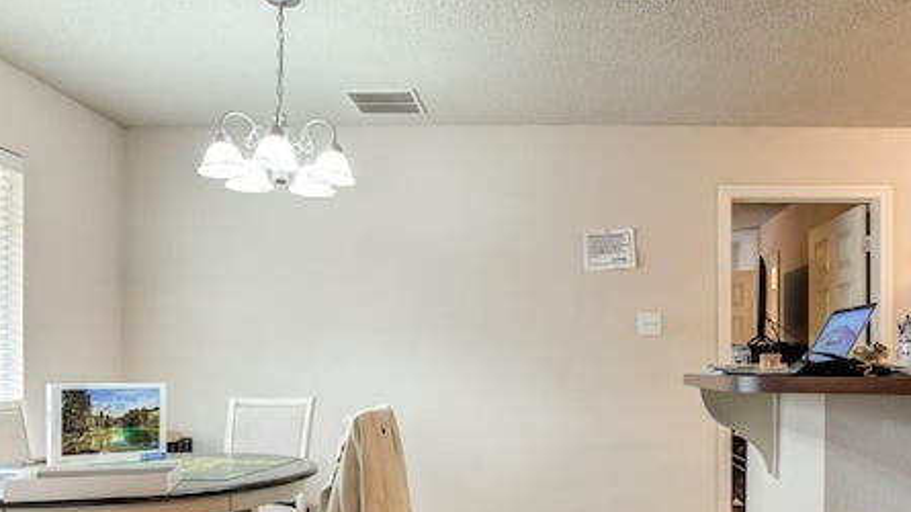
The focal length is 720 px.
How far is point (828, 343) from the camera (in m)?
1.886
